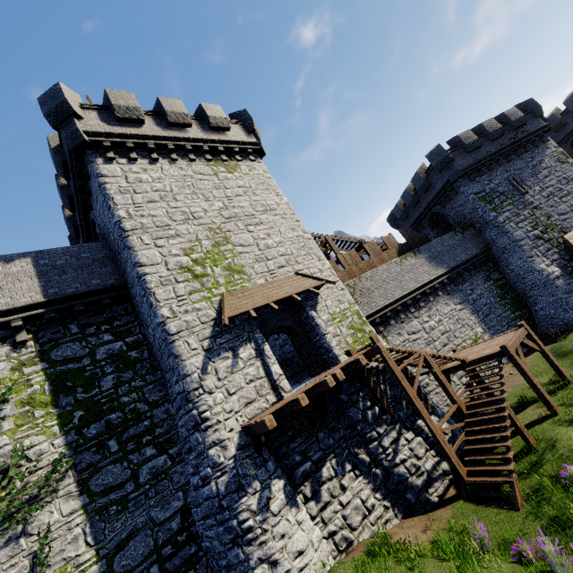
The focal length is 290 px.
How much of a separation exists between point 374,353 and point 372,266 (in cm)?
1024

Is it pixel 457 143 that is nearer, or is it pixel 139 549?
pixel 139 549

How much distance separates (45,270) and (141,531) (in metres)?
10.7

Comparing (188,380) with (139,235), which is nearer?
(188,380)

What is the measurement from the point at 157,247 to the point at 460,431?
1620 cm

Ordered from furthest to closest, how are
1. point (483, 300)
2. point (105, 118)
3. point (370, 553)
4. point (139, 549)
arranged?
point (483, 300), point (105, 118), point (139, 549), point (370, 553)

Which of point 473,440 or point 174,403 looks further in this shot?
point 473,440

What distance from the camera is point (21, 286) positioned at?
451 inches

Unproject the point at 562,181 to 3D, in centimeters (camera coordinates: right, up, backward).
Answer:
(2273, 866, -2358)

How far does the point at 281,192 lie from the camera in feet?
59.1

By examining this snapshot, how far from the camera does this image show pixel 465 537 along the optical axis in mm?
8219

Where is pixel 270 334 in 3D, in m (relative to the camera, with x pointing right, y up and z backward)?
(-0.74, -2.25, -13.47)

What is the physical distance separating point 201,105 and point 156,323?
45.6ft

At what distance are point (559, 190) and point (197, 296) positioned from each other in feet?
96.7

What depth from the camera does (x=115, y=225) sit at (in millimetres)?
12148

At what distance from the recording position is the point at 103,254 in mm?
13578

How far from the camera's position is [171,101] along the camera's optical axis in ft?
52.9

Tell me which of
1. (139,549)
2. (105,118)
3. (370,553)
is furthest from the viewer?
(105,118)

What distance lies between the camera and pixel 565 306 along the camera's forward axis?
66.2 feet

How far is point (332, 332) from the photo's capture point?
14.0 meters

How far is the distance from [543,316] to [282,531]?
925 inches

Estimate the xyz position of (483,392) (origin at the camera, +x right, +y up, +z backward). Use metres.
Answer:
(8.53, -4.59, -12.38)

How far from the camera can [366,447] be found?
12.0 metres
